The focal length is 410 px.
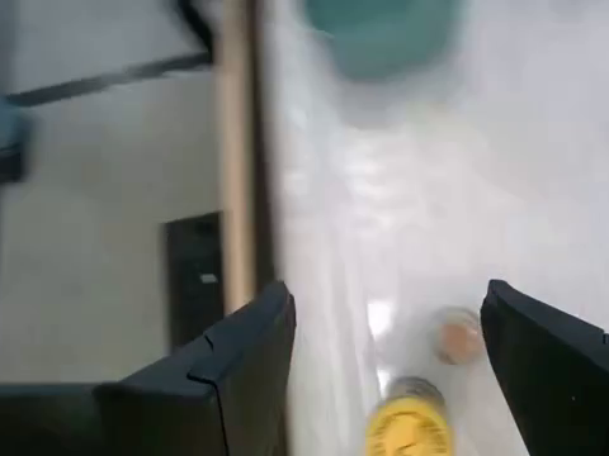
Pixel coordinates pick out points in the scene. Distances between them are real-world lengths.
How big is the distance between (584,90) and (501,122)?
7.7 centimetres

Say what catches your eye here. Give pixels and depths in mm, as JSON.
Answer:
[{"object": "small grey-topped jar", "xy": [458, 336], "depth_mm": 264}, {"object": "yellow-lidded jar", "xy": [406, 423], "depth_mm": 215}]

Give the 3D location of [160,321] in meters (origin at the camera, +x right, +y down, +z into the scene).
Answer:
(-0.441, 0.290, 1.319)

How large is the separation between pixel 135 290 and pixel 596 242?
1323 millimetres

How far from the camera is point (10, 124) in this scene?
1674mm

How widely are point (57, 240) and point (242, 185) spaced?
4.444ft

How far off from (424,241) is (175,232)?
45.72 inches

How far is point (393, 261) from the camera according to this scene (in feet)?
1.136

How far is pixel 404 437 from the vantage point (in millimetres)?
214

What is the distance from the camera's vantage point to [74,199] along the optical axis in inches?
59.68

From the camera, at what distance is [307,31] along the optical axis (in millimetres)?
426

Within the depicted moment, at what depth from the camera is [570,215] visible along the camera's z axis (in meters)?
0.315

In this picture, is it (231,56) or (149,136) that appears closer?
(231,56)

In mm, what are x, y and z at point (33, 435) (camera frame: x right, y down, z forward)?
(-25, 19, 40)

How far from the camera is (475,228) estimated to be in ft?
1.097

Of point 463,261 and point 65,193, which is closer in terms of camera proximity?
point 463,261

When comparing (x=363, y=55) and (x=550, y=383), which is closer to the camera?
(x=550, y=383)

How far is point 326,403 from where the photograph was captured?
334 millimetres
